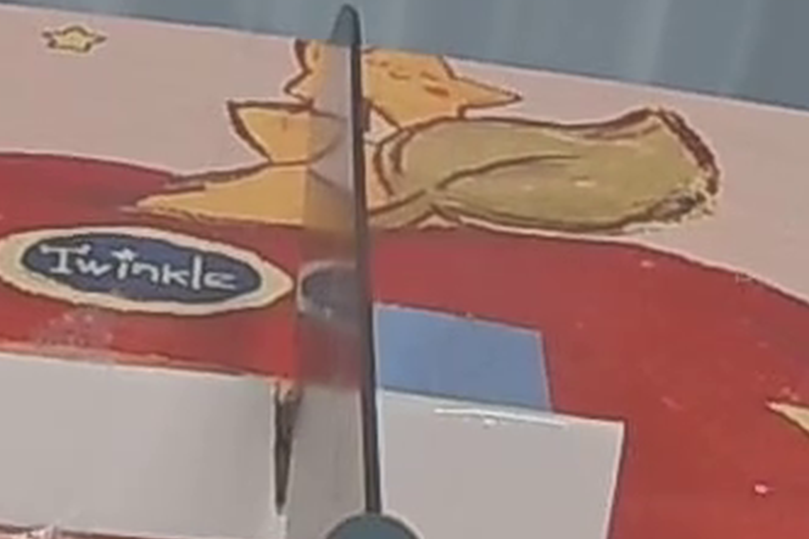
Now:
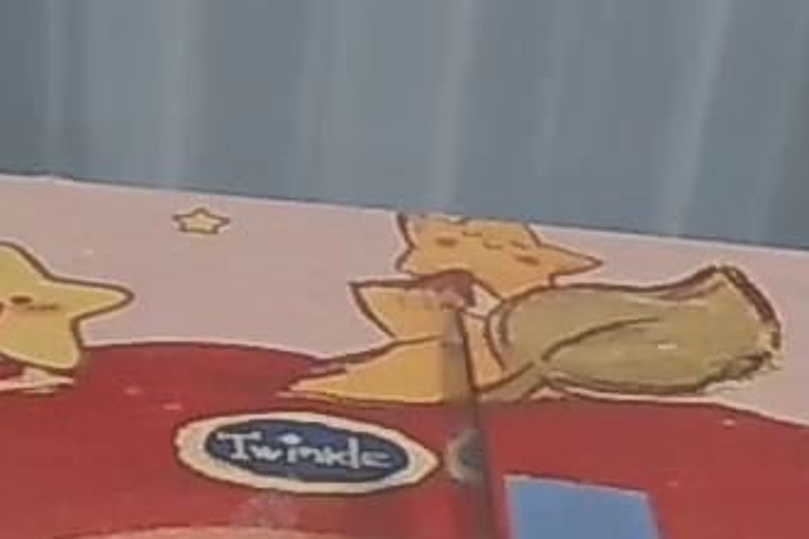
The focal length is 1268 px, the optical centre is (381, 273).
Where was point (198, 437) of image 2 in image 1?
[16, 249]
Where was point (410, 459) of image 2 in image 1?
[261, 282]
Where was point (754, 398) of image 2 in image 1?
[680, 242]
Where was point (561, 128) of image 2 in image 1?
[516, 4]
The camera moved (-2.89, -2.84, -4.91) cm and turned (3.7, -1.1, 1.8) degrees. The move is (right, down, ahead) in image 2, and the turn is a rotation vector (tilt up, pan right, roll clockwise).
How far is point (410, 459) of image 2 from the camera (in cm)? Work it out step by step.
Match in image 1: (261, 282)
Lens distortion: small
Corrected for the turn = (261, 282) rotated by (-3.7, 1.1, -1.8) degrees = (287, 367)
Disparity in x = 287 - 410 = -123 px
Pixels from centre = 287 - 381 = -94 px
Depth = (focal length * move right - pixels from centre * move ahead) / disparity = (1268 * (-2.89) - (-94) * (-4.91)) / (-123) = (-3664.52 - 461.54) / (-123) = -4126.06 / (-123) = 33.5 cm
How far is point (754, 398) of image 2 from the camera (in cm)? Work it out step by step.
Match in image 1: (680, 242)
Lens distortion: too large to triangulate
Depth by eye ~ 38.0 cm
